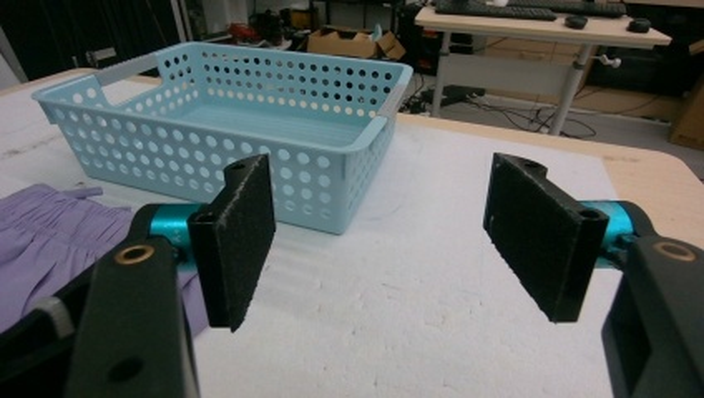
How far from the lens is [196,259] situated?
7.3 centimetres

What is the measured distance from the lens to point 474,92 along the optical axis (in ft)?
7.89

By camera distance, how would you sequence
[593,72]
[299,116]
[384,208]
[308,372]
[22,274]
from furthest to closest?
[593,72] → [299,116] → [384,208] → [22,274] → [308,372]

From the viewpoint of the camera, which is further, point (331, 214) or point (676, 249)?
point (331, 214)

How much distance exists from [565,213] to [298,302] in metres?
0.19

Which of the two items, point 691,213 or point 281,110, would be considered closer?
point 691,213

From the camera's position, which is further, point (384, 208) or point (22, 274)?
point (384, 208)

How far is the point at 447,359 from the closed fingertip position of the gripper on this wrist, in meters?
0.14

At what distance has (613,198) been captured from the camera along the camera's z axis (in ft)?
1.12

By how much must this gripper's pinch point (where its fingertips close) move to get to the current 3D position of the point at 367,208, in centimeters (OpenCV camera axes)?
(0.5, 0.2, 20.7)

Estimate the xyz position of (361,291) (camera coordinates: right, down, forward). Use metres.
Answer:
(0.006, 0.063, 0.244)

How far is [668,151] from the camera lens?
1.85m

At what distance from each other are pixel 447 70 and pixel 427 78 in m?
0.93

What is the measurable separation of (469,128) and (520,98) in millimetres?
2187

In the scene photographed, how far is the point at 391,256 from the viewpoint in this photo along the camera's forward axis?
0.892ft

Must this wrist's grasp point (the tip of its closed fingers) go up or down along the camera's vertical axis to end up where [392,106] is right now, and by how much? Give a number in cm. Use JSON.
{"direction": "up", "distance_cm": 8.2}

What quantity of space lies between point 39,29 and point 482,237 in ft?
5.99

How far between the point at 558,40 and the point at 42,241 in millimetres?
1410

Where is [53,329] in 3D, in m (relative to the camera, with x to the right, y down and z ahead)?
(-0.051, 0.023, 0.062)

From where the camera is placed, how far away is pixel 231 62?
448mm

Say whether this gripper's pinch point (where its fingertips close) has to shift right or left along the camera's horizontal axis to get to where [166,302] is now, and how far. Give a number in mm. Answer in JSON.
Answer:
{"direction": "left", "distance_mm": 37}

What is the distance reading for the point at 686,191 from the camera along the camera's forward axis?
370 millimetres

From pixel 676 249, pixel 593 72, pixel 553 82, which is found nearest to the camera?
pixel 676 249

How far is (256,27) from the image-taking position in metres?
2.85

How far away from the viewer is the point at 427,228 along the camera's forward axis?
0.30 m

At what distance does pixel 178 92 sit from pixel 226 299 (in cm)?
44.2

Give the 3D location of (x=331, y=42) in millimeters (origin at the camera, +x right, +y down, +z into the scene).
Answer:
(-138, -1053, 2424)
